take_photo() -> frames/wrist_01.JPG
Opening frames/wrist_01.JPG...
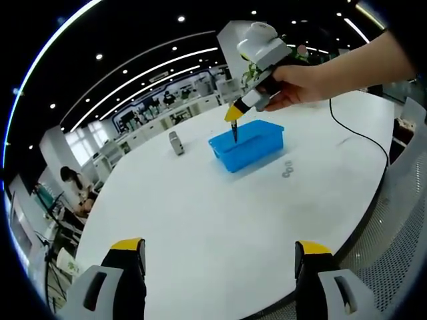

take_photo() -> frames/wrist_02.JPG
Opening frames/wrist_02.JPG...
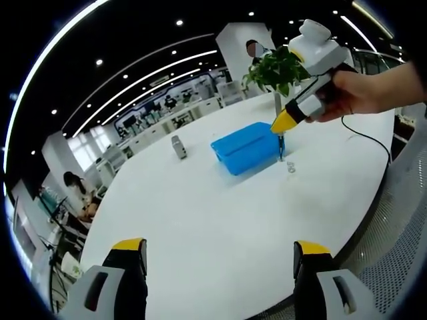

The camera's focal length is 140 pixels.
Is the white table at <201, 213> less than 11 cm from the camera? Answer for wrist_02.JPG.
No.
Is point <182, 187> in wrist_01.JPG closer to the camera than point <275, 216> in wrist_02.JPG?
No.
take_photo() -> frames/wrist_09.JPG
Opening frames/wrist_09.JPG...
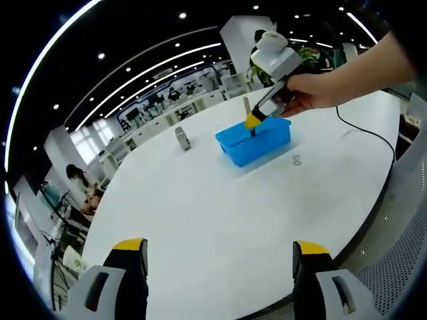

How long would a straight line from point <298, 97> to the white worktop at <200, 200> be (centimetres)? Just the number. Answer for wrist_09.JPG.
27.4
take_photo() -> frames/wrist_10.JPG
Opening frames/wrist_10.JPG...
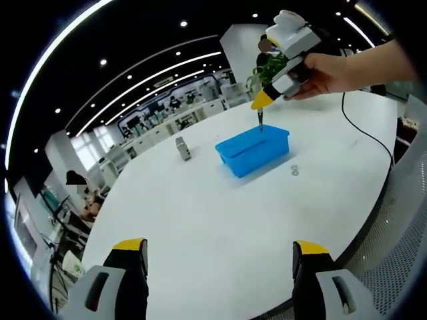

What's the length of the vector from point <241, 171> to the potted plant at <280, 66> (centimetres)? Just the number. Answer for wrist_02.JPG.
56.3
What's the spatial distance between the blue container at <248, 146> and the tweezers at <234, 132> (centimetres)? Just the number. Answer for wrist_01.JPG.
4.1
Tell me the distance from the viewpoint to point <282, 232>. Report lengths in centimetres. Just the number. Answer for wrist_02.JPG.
17.4
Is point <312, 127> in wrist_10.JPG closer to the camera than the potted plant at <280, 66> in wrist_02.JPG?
Yes.
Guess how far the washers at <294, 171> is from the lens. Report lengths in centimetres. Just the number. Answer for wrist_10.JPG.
26.7
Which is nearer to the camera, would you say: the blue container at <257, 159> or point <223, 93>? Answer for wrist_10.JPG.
blue container at <257, 159>
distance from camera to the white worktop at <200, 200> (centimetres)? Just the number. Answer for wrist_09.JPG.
27.4
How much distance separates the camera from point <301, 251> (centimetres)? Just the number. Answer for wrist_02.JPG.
7.7
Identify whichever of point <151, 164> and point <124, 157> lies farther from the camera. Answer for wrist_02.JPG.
point <124, 157>
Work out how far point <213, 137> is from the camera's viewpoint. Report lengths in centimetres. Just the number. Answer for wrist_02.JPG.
57.6
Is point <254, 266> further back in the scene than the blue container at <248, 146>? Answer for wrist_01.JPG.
No.
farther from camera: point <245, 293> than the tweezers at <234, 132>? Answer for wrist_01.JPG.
No.
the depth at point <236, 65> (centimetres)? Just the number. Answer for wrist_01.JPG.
270.3
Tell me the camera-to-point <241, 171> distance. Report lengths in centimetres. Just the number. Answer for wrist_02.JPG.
31.5
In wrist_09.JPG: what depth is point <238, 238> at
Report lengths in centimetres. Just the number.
18.6
